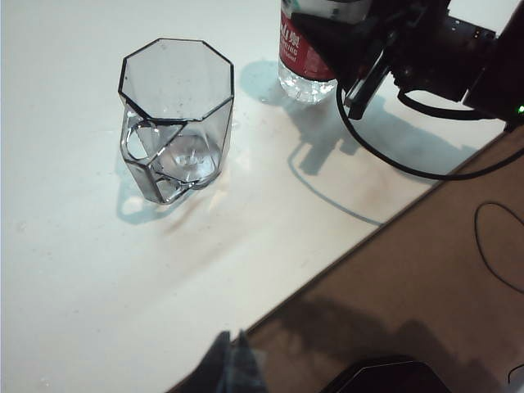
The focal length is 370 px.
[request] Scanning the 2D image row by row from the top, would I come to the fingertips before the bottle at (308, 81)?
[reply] no
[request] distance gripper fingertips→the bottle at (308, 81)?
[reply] about 0.295 meters
